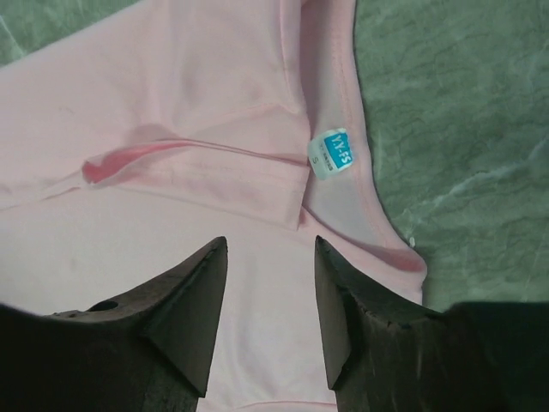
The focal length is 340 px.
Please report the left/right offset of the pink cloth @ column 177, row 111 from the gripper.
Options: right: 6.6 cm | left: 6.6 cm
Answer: left: 6.6 cm
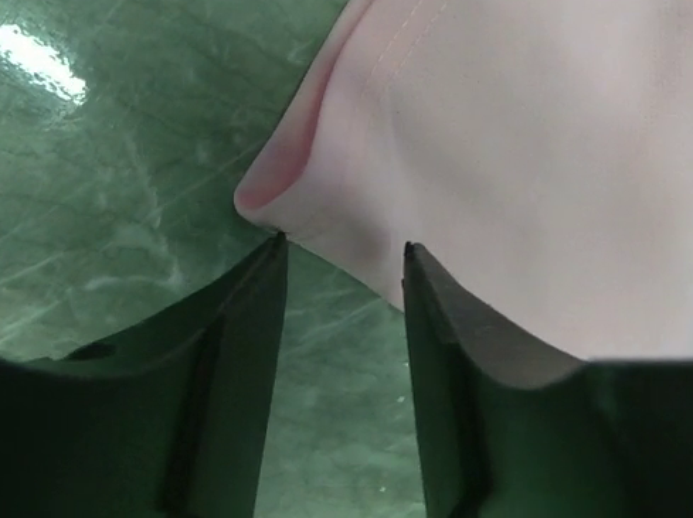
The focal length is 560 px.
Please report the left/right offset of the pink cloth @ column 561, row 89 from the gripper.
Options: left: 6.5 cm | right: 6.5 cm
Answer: right: 6.5 cm
